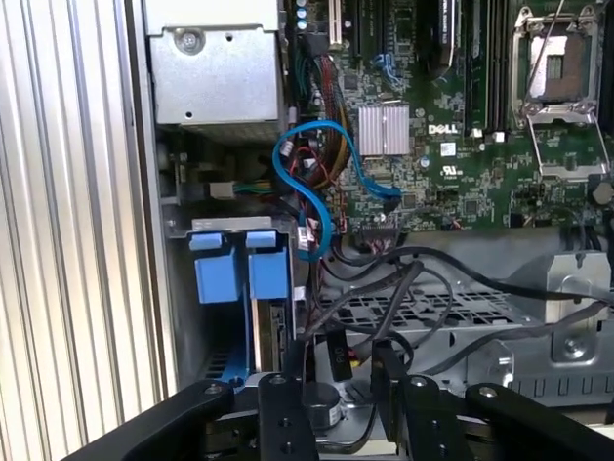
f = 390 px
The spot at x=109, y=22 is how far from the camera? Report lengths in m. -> 0.341
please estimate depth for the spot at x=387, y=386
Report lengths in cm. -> 11.8
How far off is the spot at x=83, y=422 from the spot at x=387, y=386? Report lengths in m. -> 0.385
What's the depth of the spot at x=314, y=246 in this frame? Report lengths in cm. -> 29.2
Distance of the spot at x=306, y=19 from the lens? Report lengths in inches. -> 12.8
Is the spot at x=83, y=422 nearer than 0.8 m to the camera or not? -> Yes
